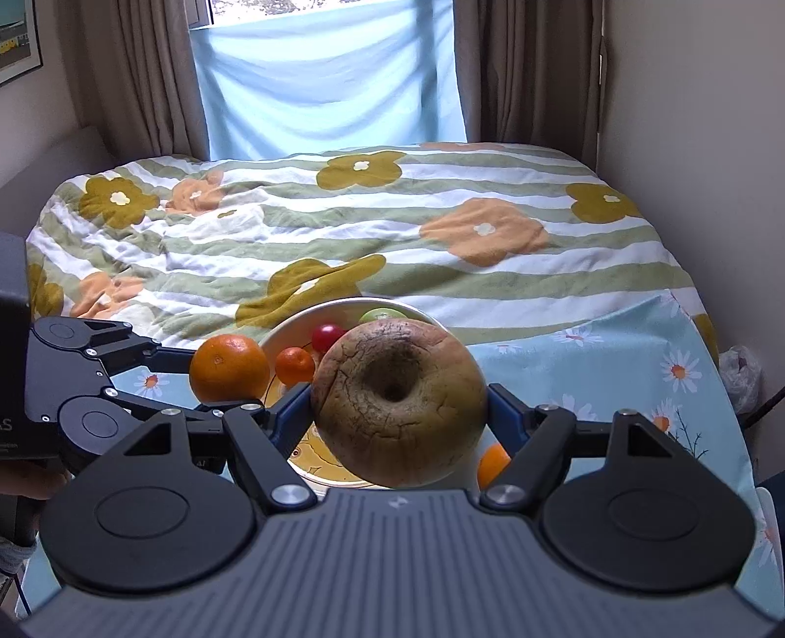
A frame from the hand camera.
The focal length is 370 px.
Prompt: Would pulling the light blue daisy cloth at (641, 357) to the right bring it closer to the centre of the photo?
Response: No

Prompt: Is the horizontal gap from the light blue daisy cloth at (641, 357) to the left edge bigger than half the image width?
Response: Yes

